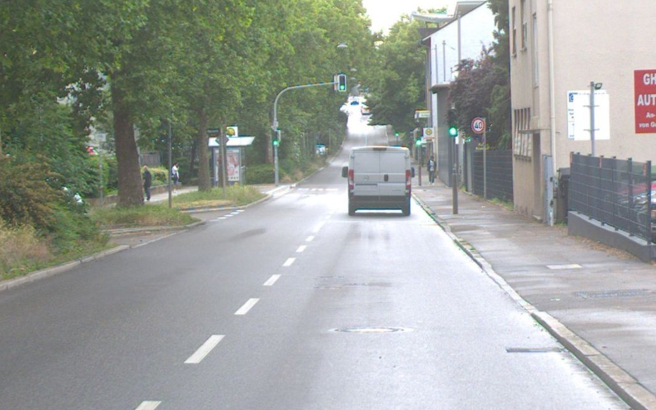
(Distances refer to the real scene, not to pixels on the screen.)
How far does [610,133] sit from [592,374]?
31617 millimetres

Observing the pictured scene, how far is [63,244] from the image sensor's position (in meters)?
35.6

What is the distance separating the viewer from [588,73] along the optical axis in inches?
2176

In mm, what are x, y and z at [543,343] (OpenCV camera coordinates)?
(1970, 1260, 19808)

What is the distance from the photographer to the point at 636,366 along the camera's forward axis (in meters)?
16.7

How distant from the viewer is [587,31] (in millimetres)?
55205

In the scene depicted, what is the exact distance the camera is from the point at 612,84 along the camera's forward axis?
48.0 metres

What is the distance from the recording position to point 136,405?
1454 cm

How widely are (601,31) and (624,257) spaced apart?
68.2ft

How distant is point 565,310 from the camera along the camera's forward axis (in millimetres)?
24322

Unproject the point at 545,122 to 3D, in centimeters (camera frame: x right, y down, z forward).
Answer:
(619, -232, 6168)

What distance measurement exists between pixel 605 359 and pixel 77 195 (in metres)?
19.2

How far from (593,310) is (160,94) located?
33.5 m

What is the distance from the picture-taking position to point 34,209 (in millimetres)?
34962

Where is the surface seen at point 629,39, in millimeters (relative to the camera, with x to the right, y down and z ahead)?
(7691, -4208, 55173)

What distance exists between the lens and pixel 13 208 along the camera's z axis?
34.5 m
